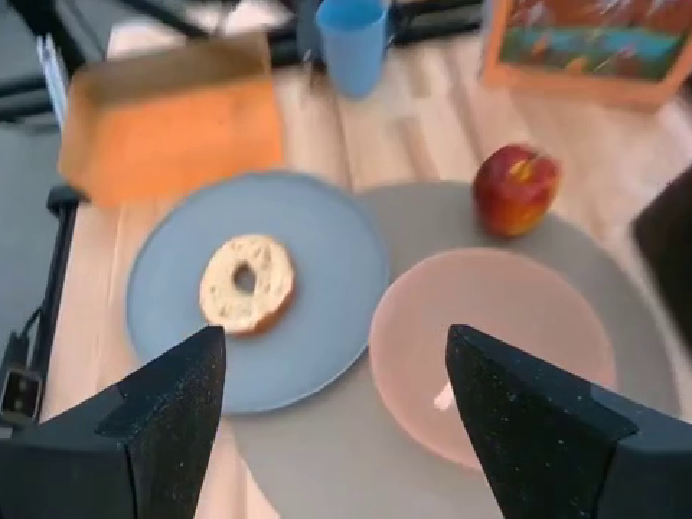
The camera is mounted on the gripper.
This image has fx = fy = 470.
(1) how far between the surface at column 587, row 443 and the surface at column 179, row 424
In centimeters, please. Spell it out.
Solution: Six centimetres
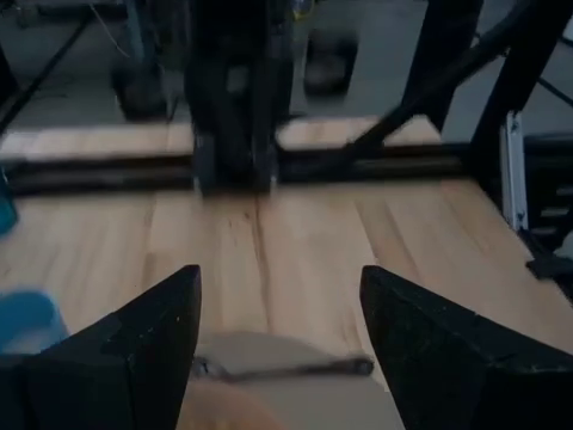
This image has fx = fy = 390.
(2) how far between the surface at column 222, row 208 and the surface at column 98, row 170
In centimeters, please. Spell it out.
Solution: Twenty-one centimetres
